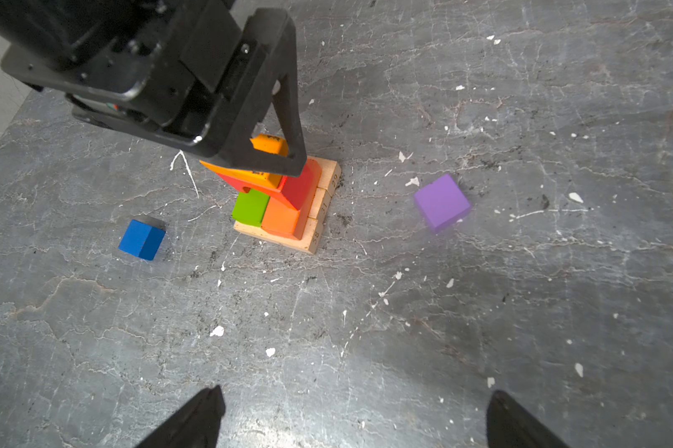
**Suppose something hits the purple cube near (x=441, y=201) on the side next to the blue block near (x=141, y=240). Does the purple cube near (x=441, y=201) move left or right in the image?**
right

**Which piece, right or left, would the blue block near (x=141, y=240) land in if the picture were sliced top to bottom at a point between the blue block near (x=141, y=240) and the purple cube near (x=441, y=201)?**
left

